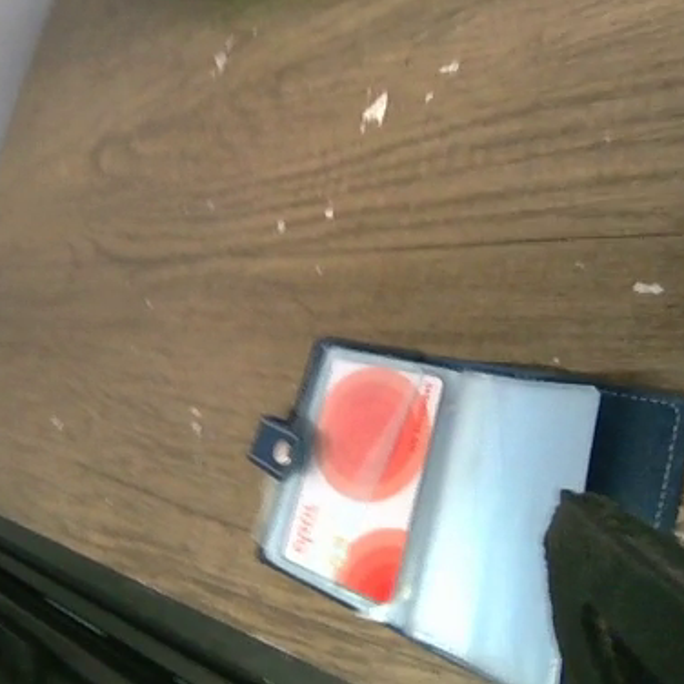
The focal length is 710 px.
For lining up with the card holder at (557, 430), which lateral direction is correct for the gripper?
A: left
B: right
B
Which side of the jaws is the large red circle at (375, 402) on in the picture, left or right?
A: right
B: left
A
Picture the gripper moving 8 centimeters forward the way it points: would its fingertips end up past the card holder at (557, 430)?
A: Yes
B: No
B
